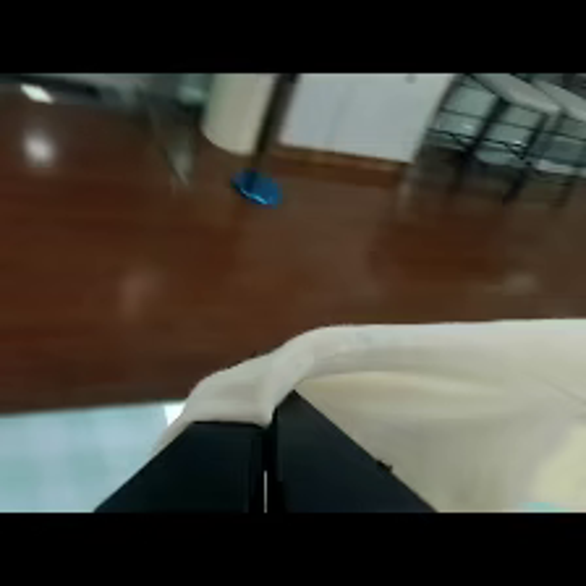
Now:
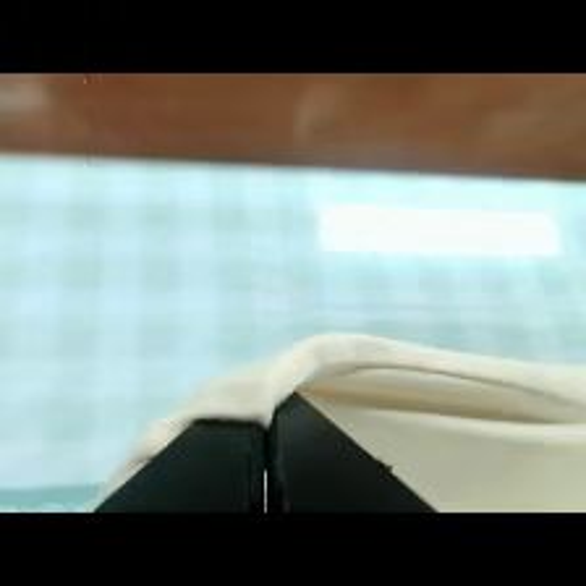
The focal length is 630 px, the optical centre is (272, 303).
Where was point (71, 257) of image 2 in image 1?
out of view
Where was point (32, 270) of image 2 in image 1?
out of view
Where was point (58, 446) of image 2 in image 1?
out of view
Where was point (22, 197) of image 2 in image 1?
out of view
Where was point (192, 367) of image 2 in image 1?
out of view
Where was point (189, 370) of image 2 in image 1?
out of view
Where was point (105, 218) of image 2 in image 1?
out of view
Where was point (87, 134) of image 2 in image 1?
out of view
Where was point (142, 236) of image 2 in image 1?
out of view
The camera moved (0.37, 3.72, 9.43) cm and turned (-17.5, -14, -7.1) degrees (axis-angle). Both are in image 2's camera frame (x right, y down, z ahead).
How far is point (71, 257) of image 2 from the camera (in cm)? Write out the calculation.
Match in image 1: out of view, so can't triangulate
Depth ≈ 62.8 cm
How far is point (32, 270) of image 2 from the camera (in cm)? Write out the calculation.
Match in image 1: out of view, so can't triangulate
Depth ≈ 61.2 cm
